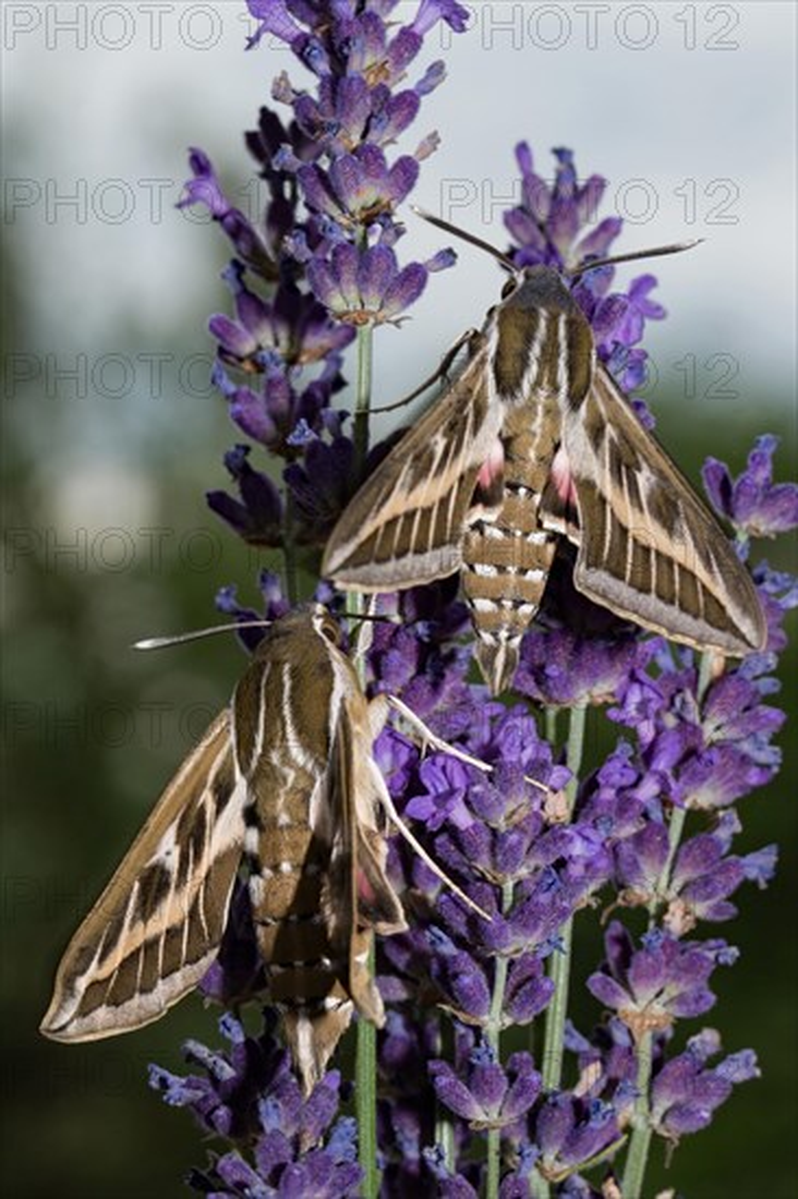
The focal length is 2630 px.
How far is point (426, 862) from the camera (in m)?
0.207
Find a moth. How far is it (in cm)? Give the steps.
Location: (282, 840)
Opposite edges: (138, 1027), (356, 674)
Size in pixels = √((356 - 138)² + (1027 - 674)²) = 415 px
Actual size ≈ 3.3 cm
Depth = focal length × actual size / size in pixels = 2630 × 3.3 / 415 = 20.9 cm
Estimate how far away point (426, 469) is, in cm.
21.6
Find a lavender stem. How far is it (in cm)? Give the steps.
Location: (565, 931)
Opposite edges: (552, 1088), (578, 705)
Size in pixels = √((578 - 552)² + (1088 - 705)²) = 384 px
Actual size ≈ 3.1 cm
Depth = focal length × actual size / size in pixels = 2630 × 3.1 / 384 = 21.2 cm
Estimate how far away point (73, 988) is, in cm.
20.9
